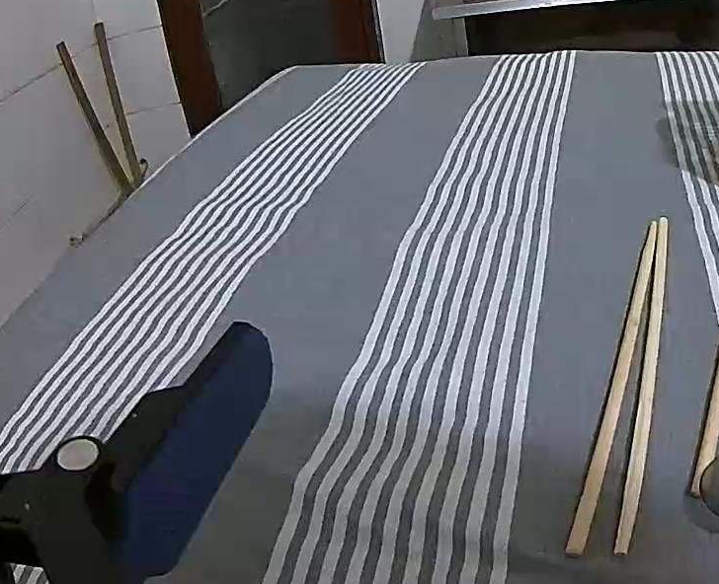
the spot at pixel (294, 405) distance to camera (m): 0.287
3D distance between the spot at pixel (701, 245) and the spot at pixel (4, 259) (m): 1.451
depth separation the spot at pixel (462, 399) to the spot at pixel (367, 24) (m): 1.300
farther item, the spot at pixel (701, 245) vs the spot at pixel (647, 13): spot at pixel (647, 13)
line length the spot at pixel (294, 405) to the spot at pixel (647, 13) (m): 1.120
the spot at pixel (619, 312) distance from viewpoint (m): 0.285
